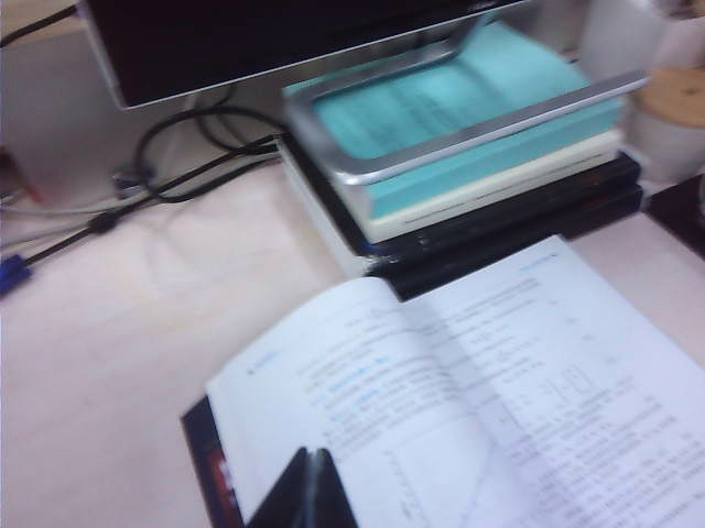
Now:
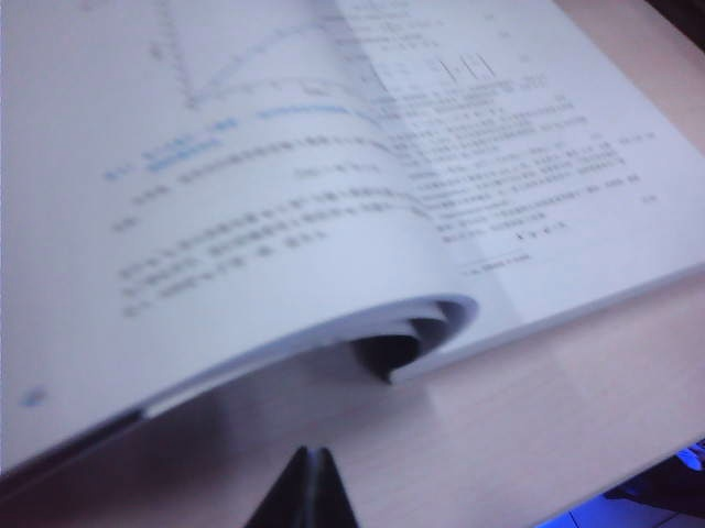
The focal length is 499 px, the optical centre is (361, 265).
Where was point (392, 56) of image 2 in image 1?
[515, 387]
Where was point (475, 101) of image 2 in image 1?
[587, 420]
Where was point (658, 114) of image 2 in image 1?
out of view
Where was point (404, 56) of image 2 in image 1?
[523, 385]
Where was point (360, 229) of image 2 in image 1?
out of view
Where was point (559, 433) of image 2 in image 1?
out of view
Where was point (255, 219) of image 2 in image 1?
out of view
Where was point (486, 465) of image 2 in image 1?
out of view
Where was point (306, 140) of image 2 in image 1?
out of view
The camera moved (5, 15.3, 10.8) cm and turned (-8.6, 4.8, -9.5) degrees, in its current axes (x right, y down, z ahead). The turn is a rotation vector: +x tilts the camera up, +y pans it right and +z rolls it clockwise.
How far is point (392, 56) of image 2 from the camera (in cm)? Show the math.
Same point in image 1: (515, 387)
Lens distortion: small
Without the rotation = (515, 387) rotated by (8.6, -4.8, 9.5) degrees = (452, 328)
Shift in y = 328 − 56 = 272 px
Pixels from centre = 328 − 265 = 63 px
Depth = (focal length × move down − pixels from centre × move ahead) / shift = (499 × 15.3 − 63 × 10.8) / 272 = (7634.7 − 680.4) / 272 = 6954.3 / 272 = 25.6 cm
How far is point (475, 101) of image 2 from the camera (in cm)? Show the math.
Same point in image 1: (587, 420)
Lens distortion: small
Without the rotation = (587, 420) rotated by (8.6, -4.8, 9.5) degrees = (511, 367)
Shift in y = 367 − 101 = 266 px
Pixels from centre = 367 − 265 = 102 px
Depth = (focal length × move down − pixels from centre × move ahead) / shift = (499 × 15.3 − 102 × 10.8) / 266 = (7634.7 − 1101.6) / 266 = 6533.1 / 266 = 24.6 cm
